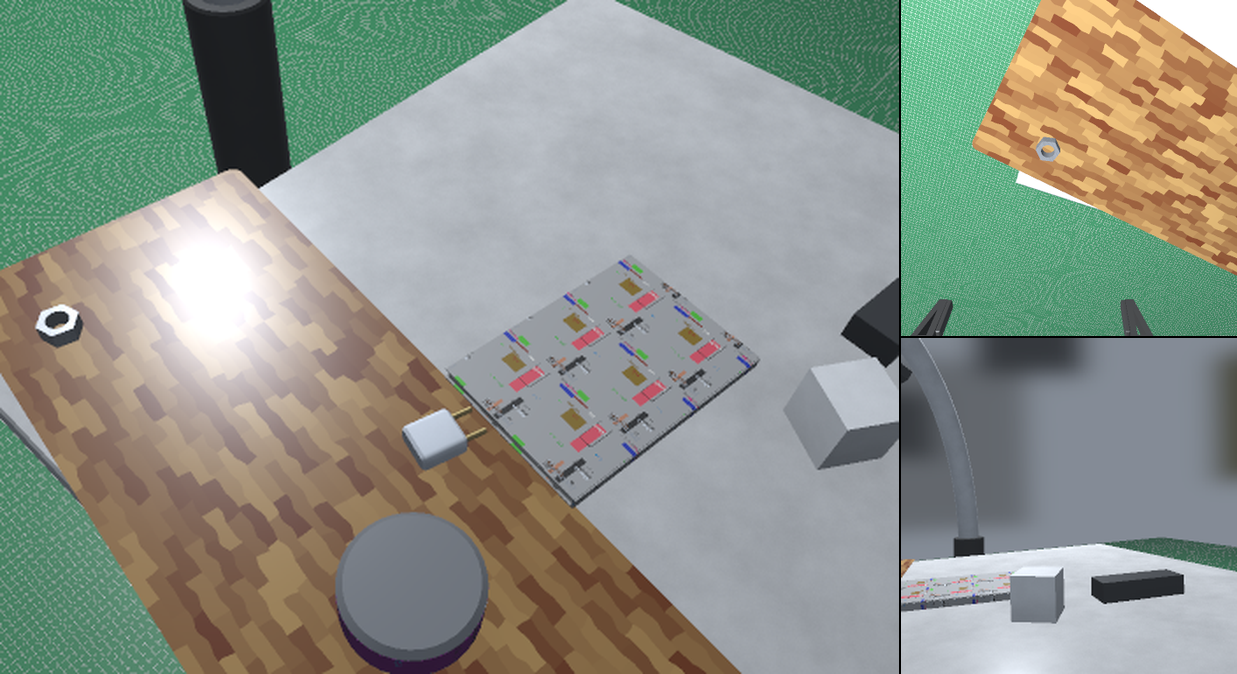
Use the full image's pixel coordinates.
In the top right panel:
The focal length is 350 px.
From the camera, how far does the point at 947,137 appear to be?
1142 millimetres

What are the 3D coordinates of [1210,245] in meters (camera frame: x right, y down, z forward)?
(0.208, 0.114, 0.518)

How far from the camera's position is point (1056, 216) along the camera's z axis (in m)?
1.288

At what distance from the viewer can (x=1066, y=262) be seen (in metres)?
1.391

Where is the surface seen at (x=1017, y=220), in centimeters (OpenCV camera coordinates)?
(-18.6, 18.9, 129.4)

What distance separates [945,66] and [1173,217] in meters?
0.828

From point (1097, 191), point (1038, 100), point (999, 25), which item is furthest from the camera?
point (999, 25)

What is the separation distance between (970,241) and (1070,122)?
3.410ft

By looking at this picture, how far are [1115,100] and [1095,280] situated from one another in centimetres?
115.3

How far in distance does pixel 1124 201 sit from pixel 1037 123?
0.525 feet

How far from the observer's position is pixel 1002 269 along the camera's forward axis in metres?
1.406

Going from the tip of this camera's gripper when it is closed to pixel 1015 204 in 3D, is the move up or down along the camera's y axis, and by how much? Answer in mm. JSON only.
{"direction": "down", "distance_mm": 75}

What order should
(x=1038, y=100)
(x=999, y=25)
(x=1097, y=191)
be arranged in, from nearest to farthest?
1. (x=1038, y=100)
2. (x=1097, y=191)
3. (x=999, y=25)

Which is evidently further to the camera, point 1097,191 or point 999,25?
point 999,25

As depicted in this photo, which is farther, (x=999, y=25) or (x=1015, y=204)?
(x=1015, y=204)

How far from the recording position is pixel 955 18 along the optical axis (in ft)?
3.209

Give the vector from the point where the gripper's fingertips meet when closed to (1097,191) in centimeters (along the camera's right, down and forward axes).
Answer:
(5.1, -2.2, 33.3)

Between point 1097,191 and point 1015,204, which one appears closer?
point 1097,191

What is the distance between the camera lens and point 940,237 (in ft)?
4.362

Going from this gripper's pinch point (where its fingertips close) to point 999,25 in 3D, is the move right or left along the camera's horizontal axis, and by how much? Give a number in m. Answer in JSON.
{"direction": "left", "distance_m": 0.180}

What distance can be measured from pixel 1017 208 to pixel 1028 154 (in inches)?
33.43

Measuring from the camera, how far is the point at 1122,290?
146.3 centimetres

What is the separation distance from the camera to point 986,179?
121.4cm

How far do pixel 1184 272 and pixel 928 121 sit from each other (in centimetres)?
110.6

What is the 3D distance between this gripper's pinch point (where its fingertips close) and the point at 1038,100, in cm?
30.6

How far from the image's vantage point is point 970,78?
1055 mm

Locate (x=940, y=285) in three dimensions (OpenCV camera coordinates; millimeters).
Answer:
(-517, 475, 1443)
